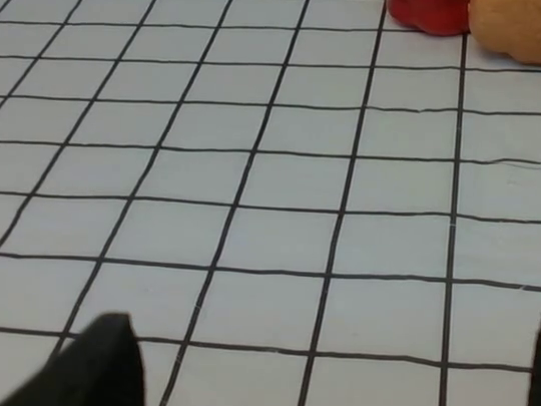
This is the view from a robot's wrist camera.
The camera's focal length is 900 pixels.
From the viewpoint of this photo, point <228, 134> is 0.431 meters away.
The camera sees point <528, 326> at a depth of 0.321 meters.
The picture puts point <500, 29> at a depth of 0.433 meters.
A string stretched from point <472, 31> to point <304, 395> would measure 0.228 meters.
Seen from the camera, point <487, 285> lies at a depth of 0.338 meters.
